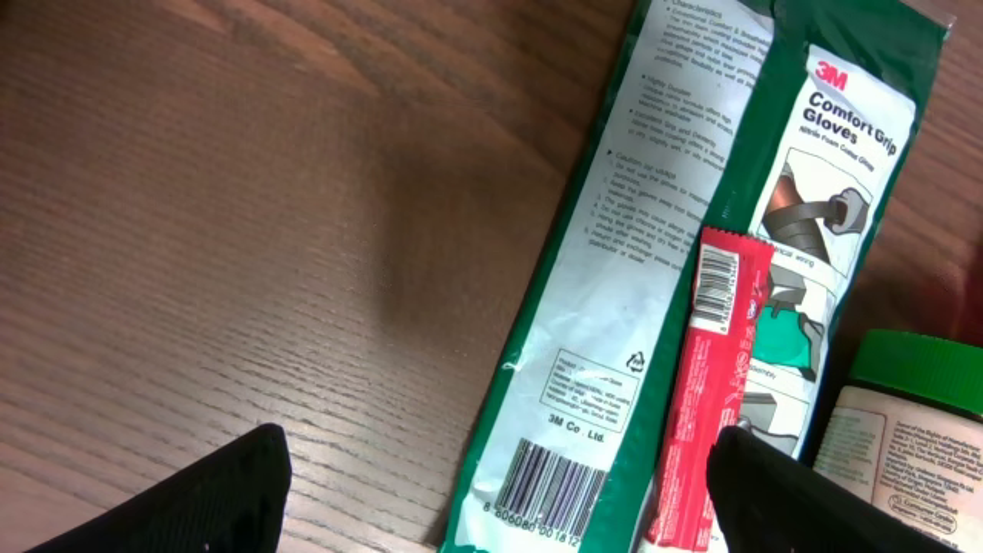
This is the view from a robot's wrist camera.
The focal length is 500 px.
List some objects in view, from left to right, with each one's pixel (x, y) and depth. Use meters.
1. red snack packet: [730, 286], 0.193 m
2. green glove package: [791, 125], 0.201 m
3. jar with green lid: [903, 435], 0.173 m

